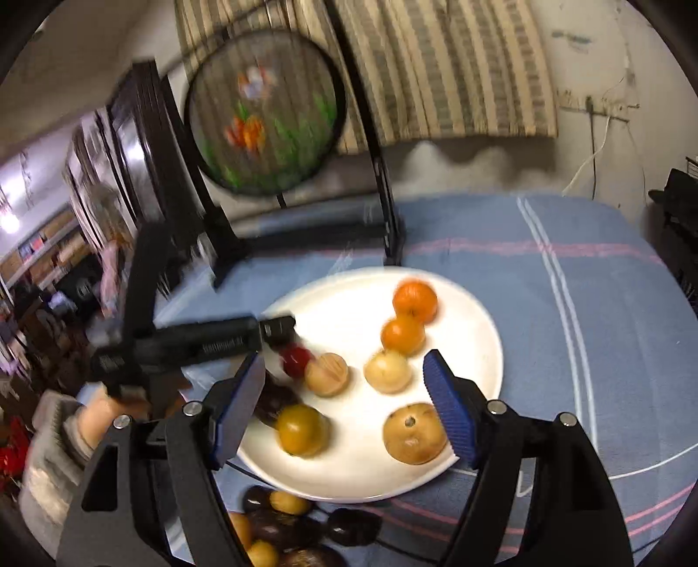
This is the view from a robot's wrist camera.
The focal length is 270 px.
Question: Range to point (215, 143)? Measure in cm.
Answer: Looks like 37.1 centimeters.

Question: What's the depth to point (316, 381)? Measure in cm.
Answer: Around 20.9 centimeters.

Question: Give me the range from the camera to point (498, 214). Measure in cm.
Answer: 38.0 centimeters, roughly.

